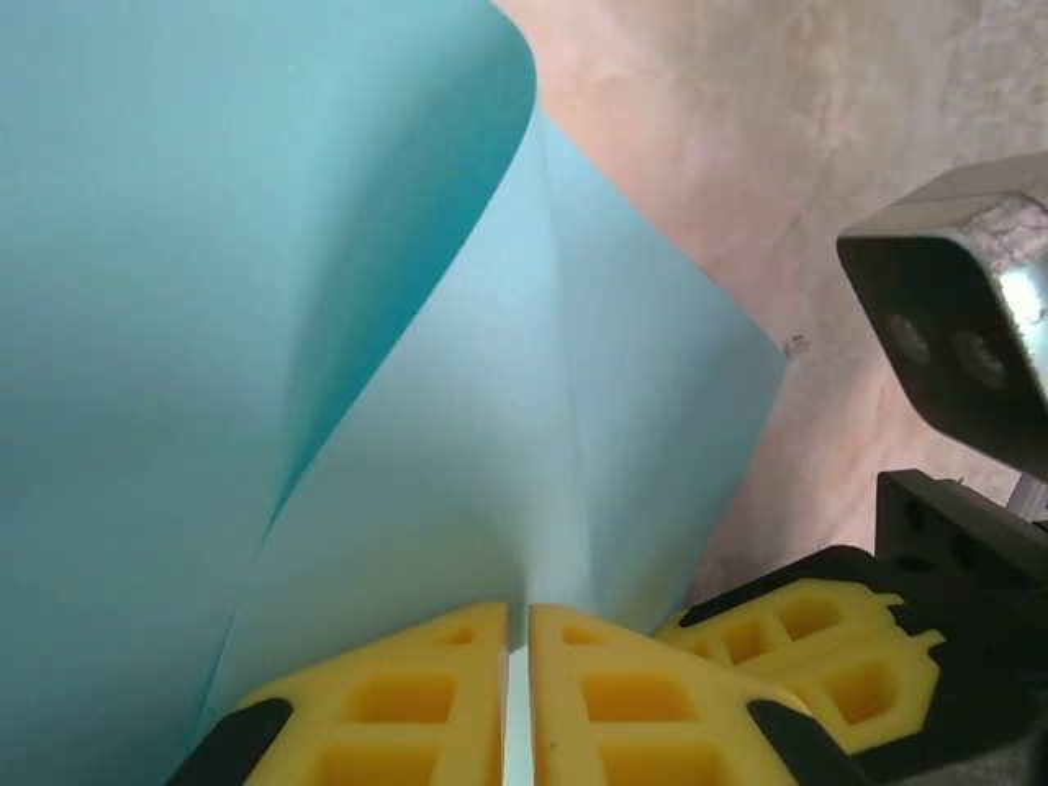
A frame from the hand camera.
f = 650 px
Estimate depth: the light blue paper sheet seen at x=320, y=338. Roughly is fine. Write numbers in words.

seven centimetres

